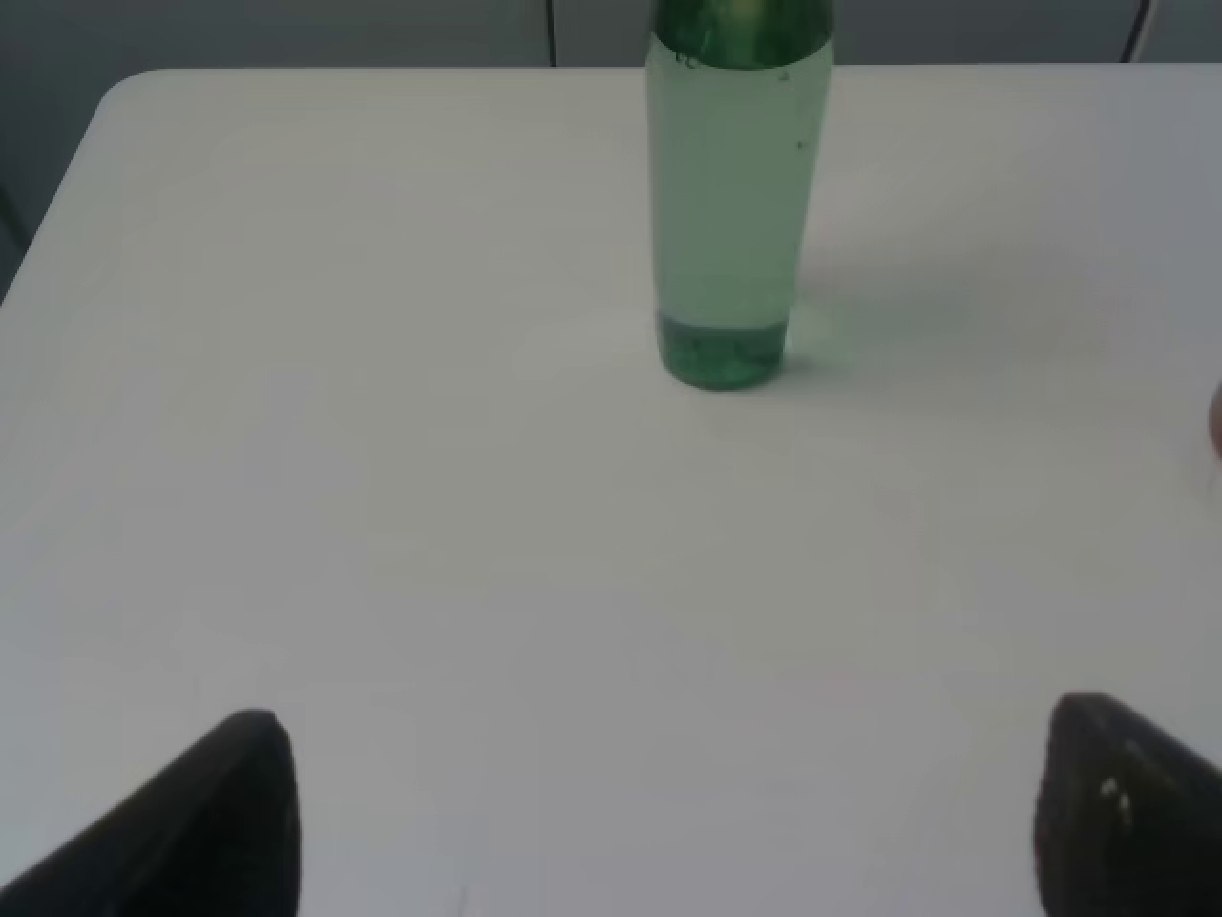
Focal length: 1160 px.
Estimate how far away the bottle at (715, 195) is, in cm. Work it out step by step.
Physical span ≈ 5.5 cm
Opposite edges: (652, 195), (808, 195)
Apparent span = 808 - 652 = 156 px
Distance from the camera = focal length * physical span / apparent span = 1160 * 5.5 / 156 = 40.9 cm
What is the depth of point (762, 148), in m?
0.383
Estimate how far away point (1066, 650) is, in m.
0.395
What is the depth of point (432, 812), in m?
0.361
